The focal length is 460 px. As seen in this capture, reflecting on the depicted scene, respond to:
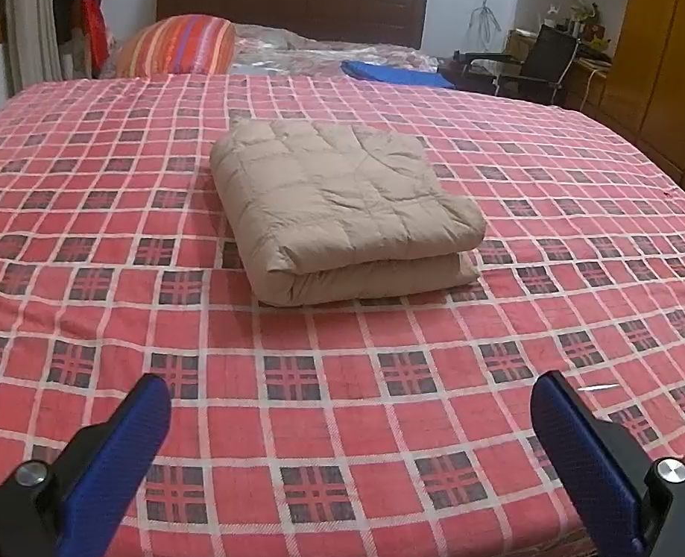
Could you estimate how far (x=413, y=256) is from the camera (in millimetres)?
401

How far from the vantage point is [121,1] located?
7.616 feet

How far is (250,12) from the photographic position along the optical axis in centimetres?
249.3

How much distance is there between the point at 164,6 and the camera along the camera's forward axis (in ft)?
7.755

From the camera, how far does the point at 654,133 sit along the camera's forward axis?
1728mm

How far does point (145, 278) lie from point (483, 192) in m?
0.454

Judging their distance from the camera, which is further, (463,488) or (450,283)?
(450,283)

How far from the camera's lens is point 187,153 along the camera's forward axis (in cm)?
61.9

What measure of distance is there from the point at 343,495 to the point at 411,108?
0.756 m

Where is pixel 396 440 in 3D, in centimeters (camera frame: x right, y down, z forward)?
(3.9, 11.8, 31.7)

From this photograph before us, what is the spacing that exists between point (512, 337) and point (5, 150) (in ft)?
2.552

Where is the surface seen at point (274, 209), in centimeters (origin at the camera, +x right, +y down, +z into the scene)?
(-5.9, -5.9, 39.3)

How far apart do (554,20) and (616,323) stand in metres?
3.173

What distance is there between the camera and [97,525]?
2.94 inches

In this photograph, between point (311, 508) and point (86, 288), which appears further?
point (86, 288)

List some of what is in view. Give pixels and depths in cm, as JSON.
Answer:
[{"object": "beige quilted garment", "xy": [343, 209], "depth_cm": 39.9}, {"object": "red checked sheet", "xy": [350, 408], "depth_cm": 33.5}]

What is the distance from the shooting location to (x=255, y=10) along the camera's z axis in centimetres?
249.2

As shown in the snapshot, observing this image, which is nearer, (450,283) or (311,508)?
(311,508)
